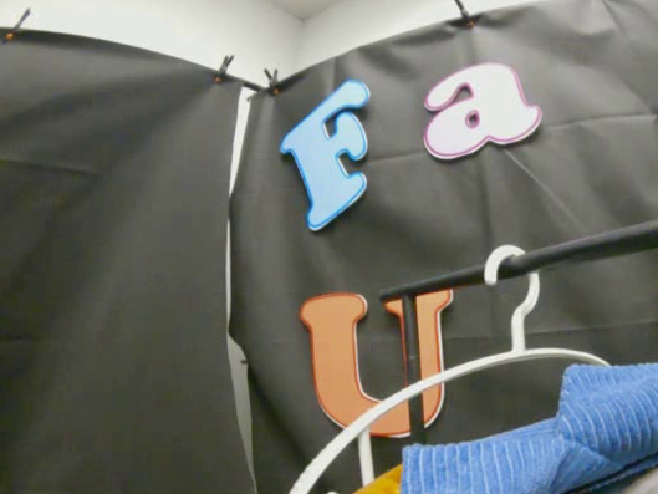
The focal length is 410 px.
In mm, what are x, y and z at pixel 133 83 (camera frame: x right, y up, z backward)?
(-495, 446, -802)

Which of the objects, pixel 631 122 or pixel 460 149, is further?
pixel 460 149

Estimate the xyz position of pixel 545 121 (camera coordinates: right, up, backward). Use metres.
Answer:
(0.340, 0.250, -0.559)

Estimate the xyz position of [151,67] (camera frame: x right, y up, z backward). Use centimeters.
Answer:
(-47.8, 51.2, -83.9)

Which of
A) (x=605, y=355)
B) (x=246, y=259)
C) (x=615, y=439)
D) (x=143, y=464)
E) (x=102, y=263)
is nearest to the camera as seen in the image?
(x=615, y=439)

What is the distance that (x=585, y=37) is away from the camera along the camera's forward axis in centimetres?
54.2

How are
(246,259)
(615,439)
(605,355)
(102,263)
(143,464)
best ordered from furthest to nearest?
(246,259), (102,263), (143,464), (605,355), (615,439)

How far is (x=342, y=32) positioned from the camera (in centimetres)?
156.2

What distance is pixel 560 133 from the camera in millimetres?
539

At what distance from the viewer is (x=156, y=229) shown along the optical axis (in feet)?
2.487

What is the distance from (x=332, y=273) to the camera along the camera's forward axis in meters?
0.739

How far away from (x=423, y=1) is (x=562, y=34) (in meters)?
0.999

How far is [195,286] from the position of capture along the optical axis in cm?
76.8

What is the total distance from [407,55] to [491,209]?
18.23 inches

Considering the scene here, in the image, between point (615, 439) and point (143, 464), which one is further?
point (143, 464)

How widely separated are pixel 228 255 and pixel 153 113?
42.2 centimetres

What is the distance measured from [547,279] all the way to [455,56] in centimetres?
54.3

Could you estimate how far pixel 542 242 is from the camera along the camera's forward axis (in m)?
0.526

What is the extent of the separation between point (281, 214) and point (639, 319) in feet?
2.287

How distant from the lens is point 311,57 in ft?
5.378

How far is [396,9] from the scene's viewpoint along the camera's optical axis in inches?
54.92

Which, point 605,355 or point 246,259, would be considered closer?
point 605,355

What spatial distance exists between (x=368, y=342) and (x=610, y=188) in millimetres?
487
